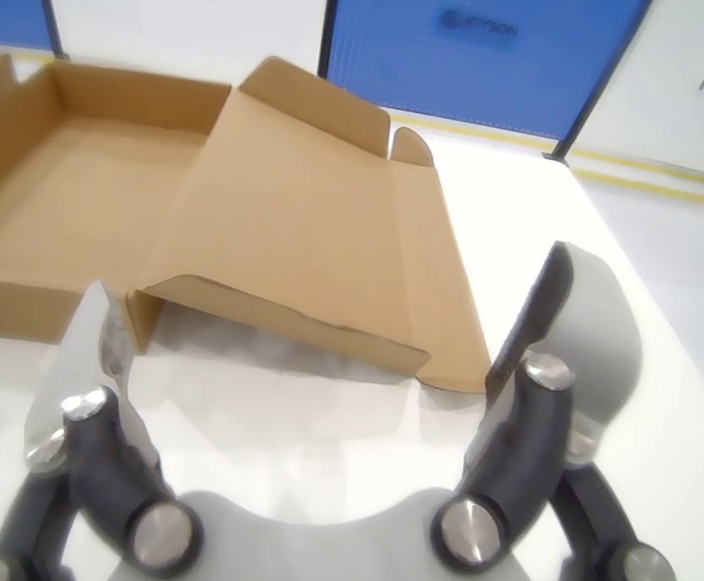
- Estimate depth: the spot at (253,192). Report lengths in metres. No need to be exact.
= 0.34
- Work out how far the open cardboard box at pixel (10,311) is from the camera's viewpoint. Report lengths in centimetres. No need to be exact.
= 25
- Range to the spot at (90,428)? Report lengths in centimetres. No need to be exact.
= 8
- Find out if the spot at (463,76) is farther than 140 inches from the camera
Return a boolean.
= false
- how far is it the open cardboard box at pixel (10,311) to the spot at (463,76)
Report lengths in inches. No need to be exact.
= 96
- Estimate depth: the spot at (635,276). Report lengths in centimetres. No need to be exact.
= 46
